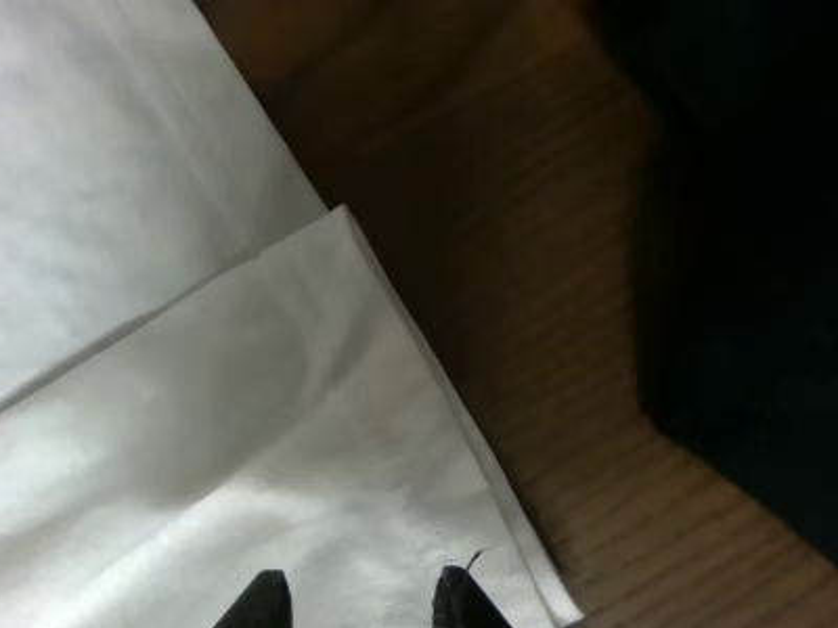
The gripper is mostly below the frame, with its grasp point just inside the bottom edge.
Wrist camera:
- Lateral offset direction of the black garment at (836, 275) relative to the TCP: left or right?
= right
- camera image wise should i go up or down to be aiming at the black garment at (836, 275)
= up
- What forward distance along the approach axis separates the fingertips from the black garment at (836, 275)? Measure in centimetres.
= 3.2
